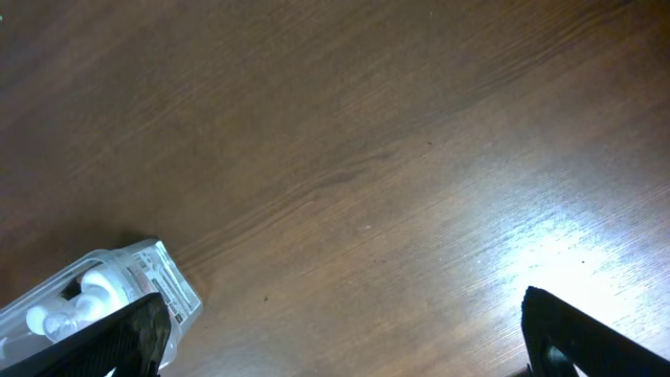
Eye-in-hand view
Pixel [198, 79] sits 389 millimetres from the camera.
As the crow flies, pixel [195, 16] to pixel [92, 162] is 216 millimetres.
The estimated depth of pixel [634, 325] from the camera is 390 millimetres.
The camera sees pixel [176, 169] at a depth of 404 millimetres.
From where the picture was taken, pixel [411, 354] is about 413 millimetres away.
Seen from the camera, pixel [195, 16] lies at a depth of 381 millimetres.
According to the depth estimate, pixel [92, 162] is 411 millimetres from the camera.
